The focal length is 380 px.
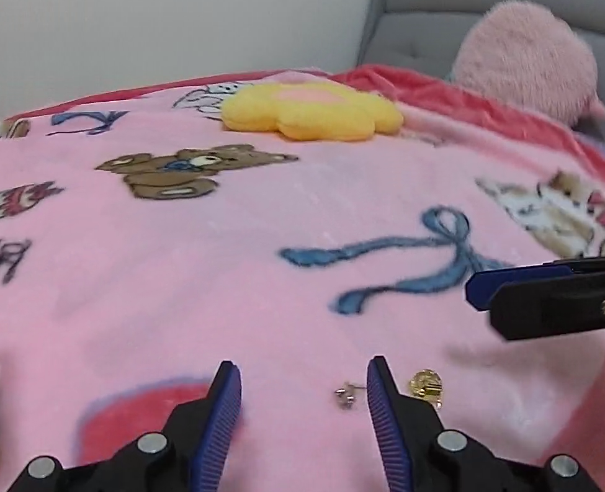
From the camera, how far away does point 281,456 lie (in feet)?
0.47

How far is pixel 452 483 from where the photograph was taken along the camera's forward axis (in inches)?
2.41

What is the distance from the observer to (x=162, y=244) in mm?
275

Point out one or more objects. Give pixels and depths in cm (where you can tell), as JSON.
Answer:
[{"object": "pink plush pillow", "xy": [530, 56], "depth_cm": 70.4}, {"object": "small silver earring", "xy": [345, 395], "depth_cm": 17.3}, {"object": "pink blanket", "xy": [188, 267], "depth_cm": 25.4}, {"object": "grey headboard", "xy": [592, 0]}, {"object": "yellow flower cushion", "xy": [313, 111], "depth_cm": 56.5}, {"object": "gold earring", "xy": [425, 384], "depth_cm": 17.4}]

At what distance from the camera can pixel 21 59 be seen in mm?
858

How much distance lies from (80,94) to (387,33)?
3.733 ft

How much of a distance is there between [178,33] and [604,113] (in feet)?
4.10

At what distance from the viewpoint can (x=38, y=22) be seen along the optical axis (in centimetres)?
83.2

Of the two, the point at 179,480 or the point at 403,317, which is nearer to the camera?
the point at 179,480

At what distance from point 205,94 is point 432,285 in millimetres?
779

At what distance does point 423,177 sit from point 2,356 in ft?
1.43

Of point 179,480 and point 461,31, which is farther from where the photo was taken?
point 461,31

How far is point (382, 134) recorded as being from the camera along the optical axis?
62.7cm

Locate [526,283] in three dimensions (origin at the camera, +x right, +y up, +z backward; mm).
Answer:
(72, -11, -107)

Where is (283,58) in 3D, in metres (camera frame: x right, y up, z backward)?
(-0.074, 0.713, -1.319)

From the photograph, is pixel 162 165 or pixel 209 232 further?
pixel 162 165

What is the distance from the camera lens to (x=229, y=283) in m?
0.24

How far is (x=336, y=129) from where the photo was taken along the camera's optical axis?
554 mm
